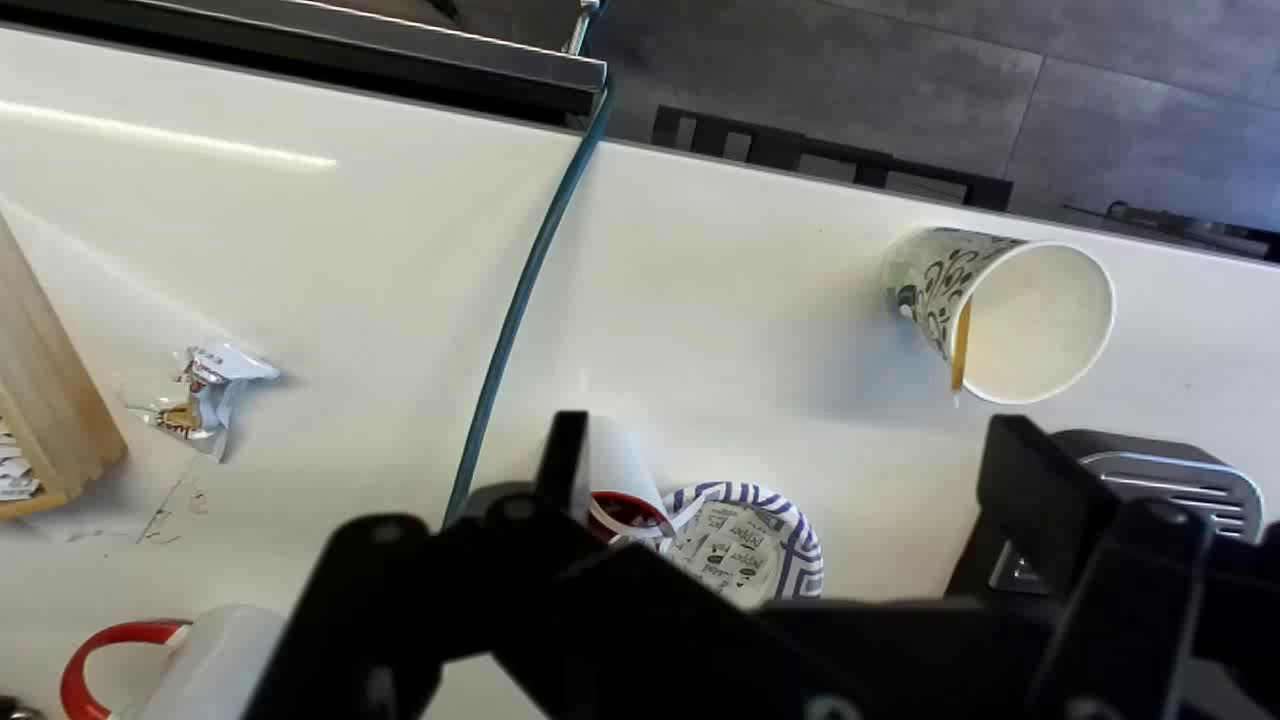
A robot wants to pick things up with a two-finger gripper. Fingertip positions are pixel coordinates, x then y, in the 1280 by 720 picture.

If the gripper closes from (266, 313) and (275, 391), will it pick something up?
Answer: Yes

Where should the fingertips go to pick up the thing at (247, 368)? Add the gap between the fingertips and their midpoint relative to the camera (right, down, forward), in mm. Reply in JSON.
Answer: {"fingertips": [[158, 347], [265, 416]], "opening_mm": 68, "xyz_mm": [-254, 12, 432]}

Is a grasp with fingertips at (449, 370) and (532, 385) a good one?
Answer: Yes

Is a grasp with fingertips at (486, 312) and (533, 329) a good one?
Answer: Yes

